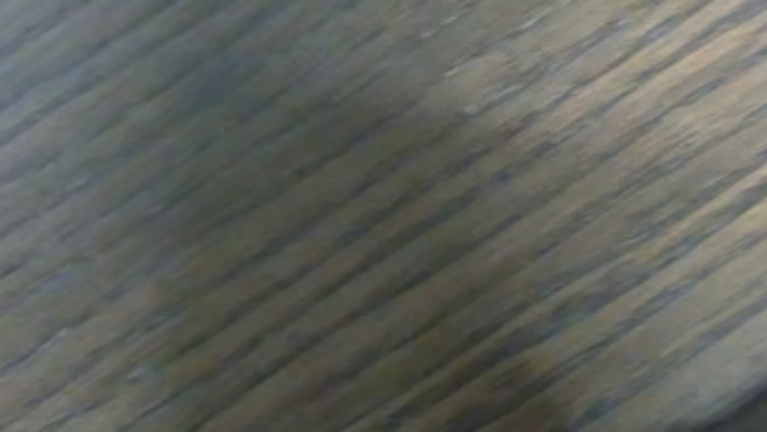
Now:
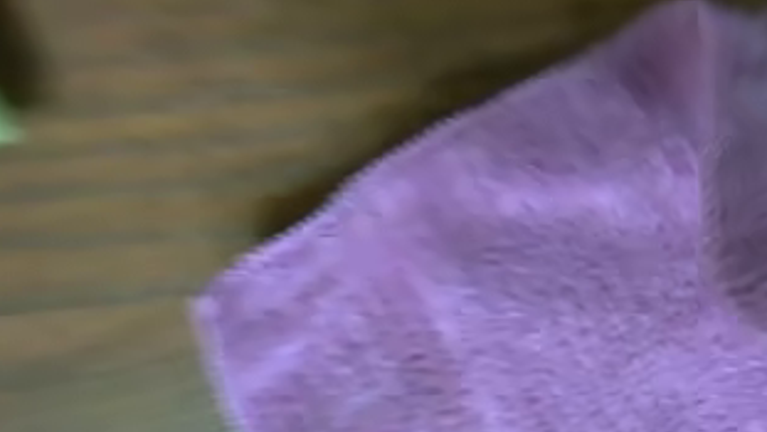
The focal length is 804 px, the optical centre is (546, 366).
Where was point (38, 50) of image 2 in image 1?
out of view
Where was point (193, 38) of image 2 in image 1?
out of view
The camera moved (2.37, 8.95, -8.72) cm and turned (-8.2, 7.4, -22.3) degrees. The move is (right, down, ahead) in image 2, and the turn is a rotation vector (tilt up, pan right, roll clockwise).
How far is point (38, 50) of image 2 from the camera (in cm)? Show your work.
Match in image 1: out of view, so can't triangulate
Depth by eye ~ 20.1 cm
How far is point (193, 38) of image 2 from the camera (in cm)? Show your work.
Match in image 1: out of view, so can't triangulate
Depth by eye ~ 20.5 cm
